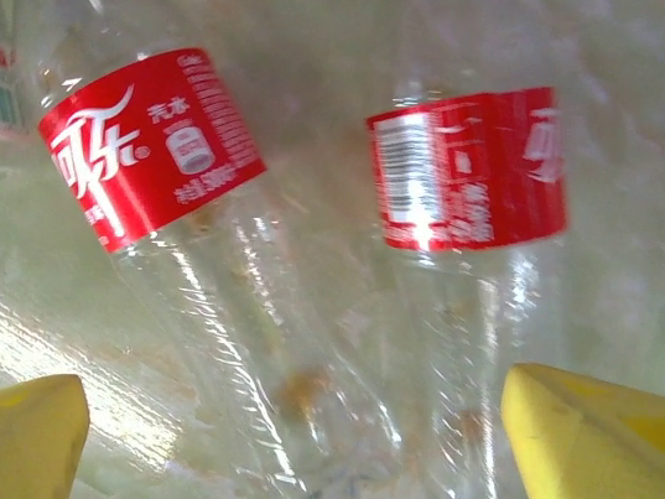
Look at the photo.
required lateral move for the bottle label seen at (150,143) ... left
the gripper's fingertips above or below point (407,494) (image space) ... above
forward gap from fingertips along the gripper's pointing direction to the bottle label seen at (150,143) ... 6.3 cm
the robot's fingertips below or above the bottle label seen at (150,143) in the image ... below
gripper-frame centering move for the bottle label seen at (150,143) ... left: 4.0 cm and up: 3.0 cm
